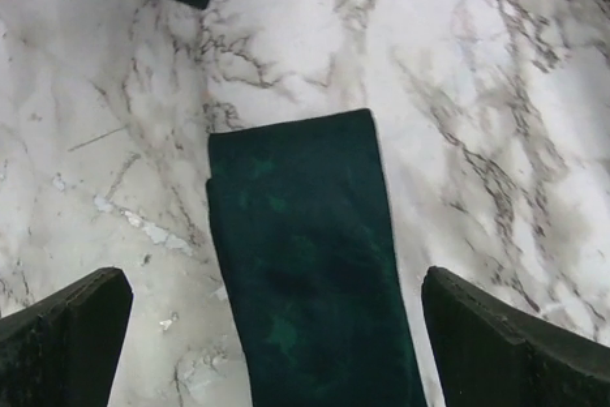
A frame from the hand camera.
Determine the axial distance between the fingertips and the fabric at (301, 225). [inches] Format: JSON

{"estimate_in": 1.1}

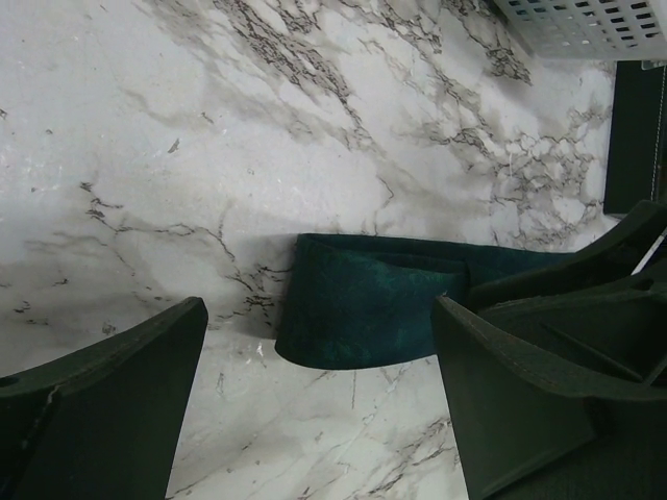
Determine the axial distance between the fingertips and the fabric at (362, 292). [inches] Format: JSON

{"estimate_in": 0.8}

